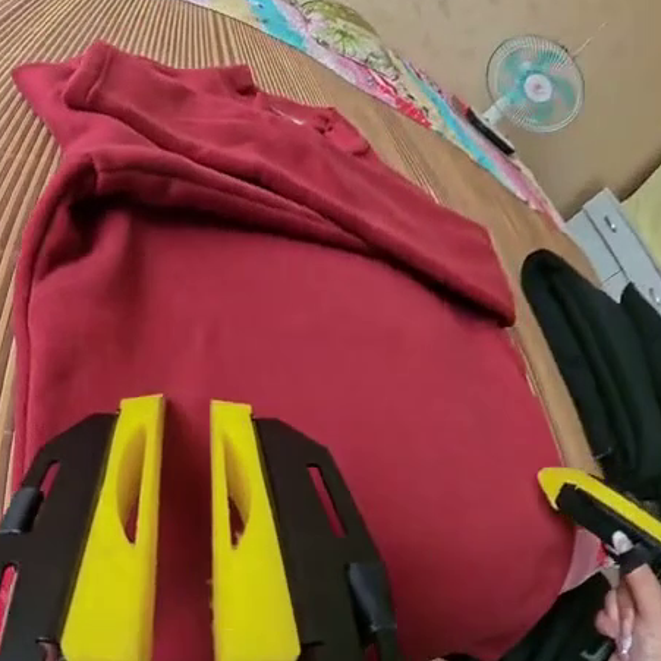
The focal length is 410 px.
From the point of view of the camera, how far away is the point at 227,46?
2.002ft

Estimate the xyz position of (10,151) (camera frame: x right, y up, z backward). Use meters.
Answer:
(-0.224, 0.150, -0.236)

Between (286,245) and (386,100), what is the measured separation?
882 mm

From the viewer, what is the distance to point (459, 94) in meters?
1.896

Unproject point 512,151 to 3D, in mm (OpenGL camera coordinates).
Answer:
(857, 809, -1783)

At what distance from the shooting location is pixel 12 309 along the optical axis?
0.175 metres

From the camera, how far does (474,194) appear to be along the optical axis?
0.941 meters

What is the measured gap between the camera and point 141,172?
0.748 feet

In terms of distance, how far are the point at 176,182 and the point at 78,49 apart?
33.6 cm

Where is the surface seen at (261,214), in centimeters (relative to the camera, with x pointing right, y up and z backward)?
(-4.7, 8.5, -29.8)

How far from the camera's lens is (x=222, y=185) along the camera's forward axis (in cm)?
27.2

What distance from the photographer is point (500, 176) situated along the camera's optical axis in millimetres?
1333

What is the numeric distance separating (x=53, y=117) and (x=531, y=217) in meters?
1.324

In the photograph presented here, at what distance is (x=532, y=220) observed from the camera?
1.251 meters

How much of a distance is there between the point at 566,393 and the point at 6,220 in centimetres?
76.1

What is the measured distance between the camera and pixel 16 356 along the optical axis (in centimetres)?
15.7
